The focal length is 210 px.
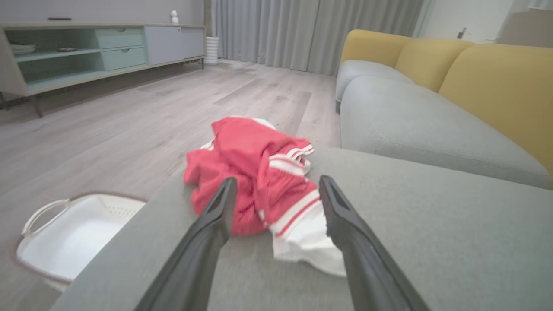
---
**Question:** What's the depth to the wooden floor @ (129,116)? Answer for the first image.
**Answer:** about 1.35 m

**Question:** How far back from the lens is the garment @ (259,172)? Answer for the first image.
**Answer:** about 0.23 m

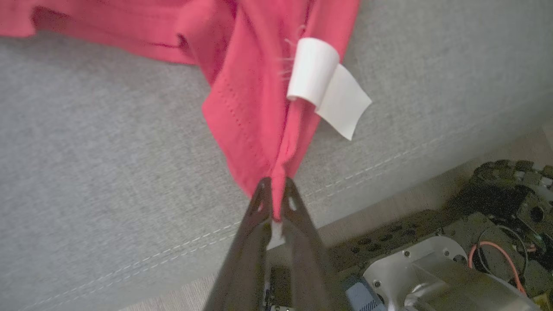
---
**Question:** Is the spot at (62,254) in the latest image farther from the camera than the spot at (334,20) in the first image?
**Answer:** no

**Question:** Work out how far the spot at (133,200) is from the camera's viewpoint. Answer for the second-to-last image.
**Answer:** about 0.57 m

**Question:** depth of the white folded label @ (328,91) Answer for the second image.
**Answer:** about 0.11 m

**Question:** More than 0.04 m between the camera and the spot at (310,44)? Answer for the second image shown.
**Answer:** yes

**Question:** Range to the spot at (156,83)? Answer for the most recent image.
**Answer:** about 0.11 m

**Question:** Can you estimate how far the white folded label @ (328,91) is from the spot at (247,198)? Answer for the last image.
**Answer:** about 0.07 m

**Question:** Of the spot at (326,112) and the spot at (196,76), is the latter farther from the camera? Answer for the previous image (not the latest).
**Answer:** yes

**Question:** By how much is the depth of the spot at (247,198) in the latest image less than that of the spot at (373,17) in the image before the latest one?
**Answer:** 2.95 m

